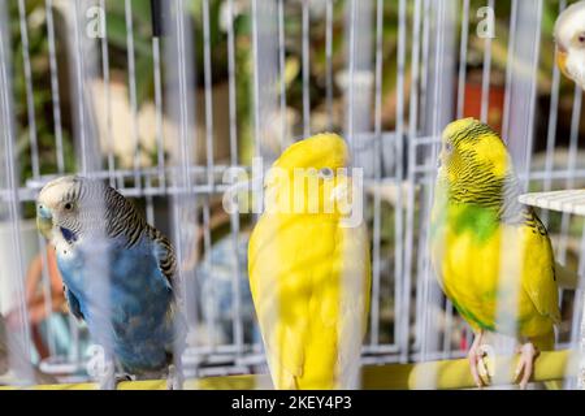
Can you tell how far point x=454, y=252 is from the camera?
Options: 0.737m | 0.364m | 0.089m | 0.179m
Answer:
0.364m
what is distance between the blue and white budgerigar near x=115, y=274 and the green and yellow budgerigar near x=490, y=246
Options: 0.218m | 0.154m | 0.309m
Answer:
0.154m
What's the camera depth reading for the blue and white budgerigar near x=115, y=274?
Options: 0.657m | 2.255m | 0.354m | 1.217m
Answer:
0.354m
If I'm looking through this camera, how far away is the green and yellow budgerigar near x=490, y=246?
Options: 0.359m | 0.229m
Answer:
0.359m
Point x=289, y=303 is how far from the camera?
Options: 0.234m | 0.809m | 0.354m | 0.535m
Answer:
0.354m
